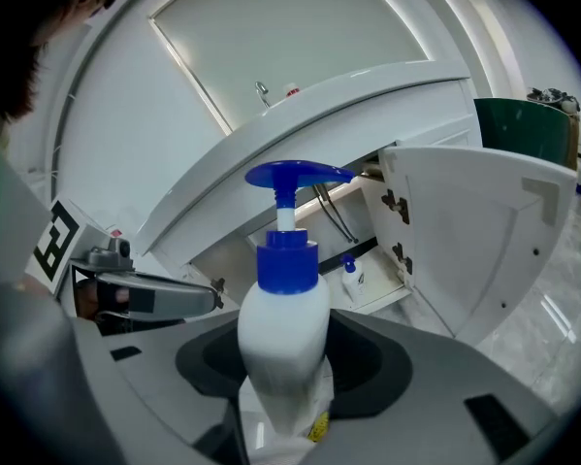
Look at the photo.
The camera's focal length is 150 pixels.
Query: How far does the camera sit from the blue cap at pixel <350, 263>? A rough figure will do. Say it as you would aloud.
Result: Four hundred three millimetres
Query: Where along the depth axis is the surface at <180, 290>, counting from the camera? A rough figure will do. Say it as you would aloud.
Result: One hundred two millimetres
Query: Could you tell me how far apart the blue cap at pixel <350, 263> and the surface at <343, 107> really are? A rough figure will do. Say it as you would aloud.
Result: Three hundred seventy-seven millimetres
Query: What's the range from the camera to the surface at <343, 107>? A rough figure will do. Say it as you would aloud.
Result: One hundred ninety-four millimetres
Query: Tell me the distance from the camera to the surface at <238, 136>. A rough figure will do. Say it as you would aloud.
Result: One hundred ninety-nine millimetres
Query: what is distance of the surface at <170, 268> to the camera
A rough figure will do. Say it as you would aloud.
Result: Three hundred forty-seven millimetres
